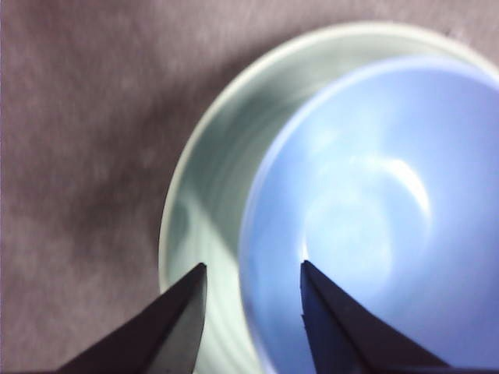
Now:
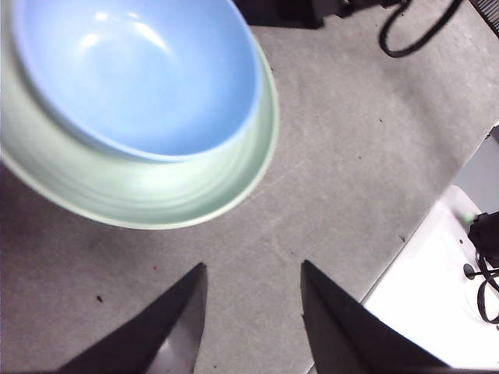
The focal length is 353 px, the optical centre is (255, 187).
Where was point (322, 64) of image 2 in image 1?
out of view
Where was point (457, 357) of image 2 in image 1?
out of view
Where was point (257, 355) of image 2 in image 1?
out of view
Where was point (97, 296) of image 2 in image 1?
out of view
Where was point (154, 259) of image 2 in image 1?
out of view
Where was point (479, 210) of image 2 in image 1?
out of view
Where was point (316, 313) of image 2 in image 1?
on the gripper
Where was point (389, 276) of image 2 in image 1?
out of view
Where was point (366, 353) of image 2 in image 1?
on the gripper
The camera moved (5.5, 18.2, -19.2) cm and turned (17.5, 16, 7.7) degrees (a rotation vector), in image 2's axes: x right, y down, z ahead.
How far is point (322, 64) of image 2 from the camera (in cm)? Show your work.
Same point in image 1: out of view, so can't triangulate
Depth by eye ≈ 46.5 cm
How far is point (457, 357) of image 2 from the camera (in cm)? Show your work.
Same point in image 1: out of view, so can't triangulate
Depth by eye ≈ 38.5 cm
